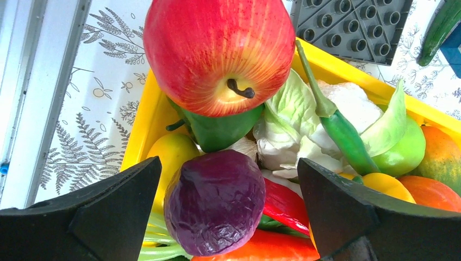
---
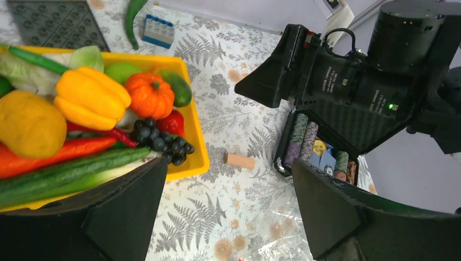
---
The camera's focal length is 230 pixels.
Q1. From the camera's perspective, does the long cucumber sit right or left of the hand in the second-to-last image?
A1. Right

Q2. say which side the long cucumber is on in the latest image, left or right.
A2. Left

